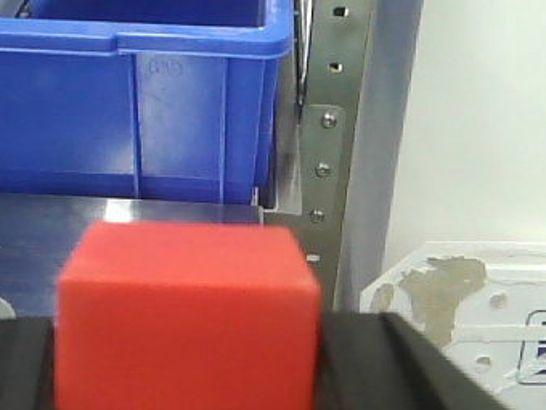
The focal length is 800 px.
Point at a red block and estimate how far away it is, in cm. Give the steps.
Position in the image: (187, 320)
Opposite edges: (56, 364), (312, 379)
Size in pixels = sqrt((312 - 56)**2 + (379 - 364)**2) = 256 px
Real size ~ 3.3 cm
Distance from the camera = focal length * real size / size in pixels = 800 * 3.3 / 256 = 10.3 cm
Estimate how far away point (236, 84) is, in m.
0.535
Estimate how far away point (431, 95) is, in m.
0.755
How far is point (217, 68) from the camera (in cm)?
52.7
